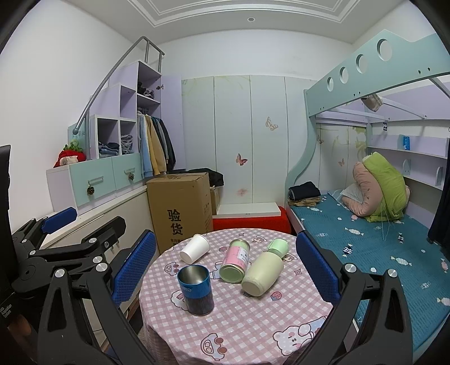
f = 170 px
| the white paper cup breadth | 60 mm |
| the white paper cup z distance from camera | 517 mm |
